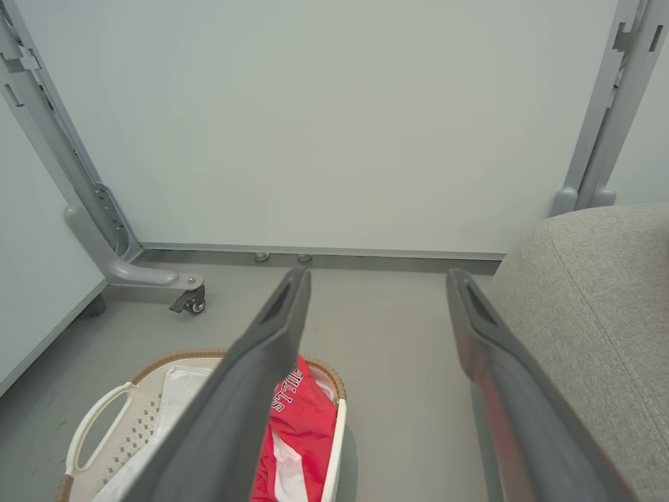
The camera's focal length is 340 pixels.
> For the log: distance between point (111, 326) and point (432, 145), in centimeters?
74.9 cm
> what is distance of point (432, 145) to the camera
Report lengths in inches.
23.0 in
